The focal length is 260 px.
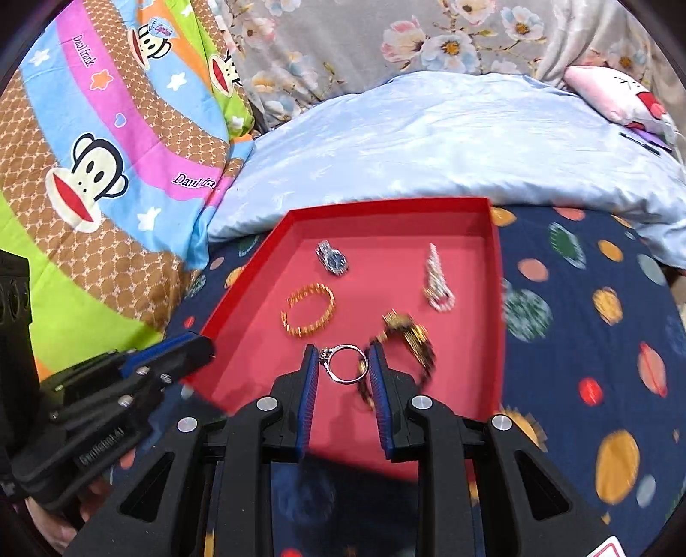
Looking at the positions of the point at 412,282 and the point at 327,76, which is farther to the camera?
the point at 327,76

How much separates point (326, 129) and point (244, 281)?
561 mm

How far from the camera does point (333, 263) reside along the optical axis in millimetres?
281

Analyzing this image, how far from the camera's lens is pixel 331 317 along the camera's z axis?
0.25 meters

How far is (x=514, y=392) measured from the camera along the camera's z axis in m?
0.15

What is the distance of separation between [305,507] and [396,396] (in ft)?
0.45

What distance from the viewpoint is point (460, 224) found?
0.832 feet

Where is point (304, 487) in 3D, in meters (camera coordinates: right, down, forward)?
(-0.029, 0.143, 0.149)

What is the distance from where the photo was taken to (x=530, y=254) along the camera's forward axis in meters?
0.22

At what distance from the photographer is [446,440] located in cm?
6.0

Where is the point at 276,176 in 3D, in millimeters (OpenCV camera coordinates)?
(-128, -211, 458)

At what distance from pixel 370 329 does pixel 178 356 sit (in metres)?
0.15

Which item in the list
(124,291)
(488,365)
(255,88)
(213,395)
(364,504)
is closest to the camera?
(364,504)

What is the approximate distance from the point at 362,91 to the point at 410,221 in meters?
0.91

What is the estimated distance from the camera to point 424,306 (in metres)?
0.22

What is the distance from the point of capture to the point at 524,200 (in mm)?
258

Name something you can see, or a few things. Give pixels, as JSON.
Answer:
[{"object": "silver ring", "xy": [344, 363]}, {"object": "navy planet-print sheet", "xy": [600, 343]}]

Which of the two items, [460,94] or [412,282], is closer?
[412,282]
